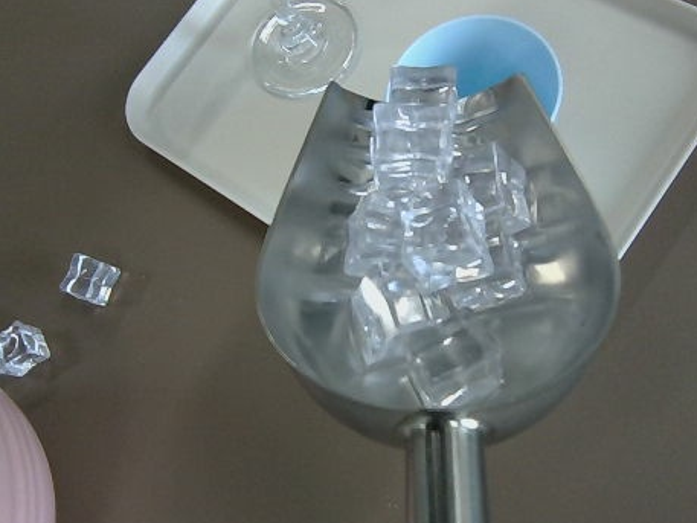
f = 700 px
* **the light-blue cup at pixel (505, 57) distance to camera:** 32.2 centimetres
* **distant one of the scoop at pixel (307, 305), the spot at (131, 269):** the spot at (131, 269)
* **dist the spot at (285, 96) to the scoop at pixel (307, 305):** 29.9 centimetres
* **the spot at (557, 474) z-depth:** 32.3 centimetres
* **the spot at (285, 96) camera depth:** 43.1 centimetres
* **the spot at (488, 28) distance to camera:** 32.1 centimetres
